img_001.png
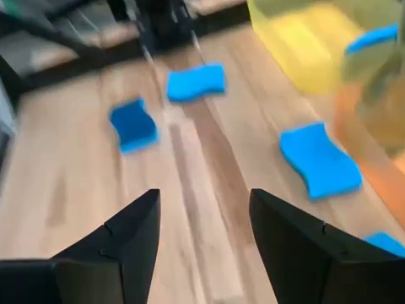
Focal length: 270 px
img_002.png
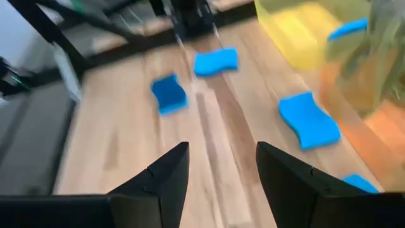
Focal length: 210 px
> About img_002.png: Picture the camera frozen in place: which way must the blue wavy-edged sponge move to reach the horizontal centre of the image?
left
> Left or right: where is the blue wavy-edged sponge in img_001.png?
right
